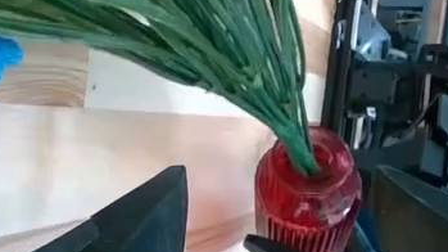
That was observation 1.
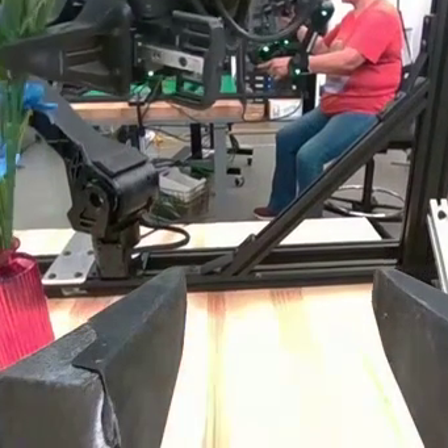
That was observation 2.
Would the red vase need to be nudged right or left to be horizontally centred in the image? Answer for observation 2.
right
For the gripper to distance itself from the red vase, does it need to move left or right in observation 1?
left
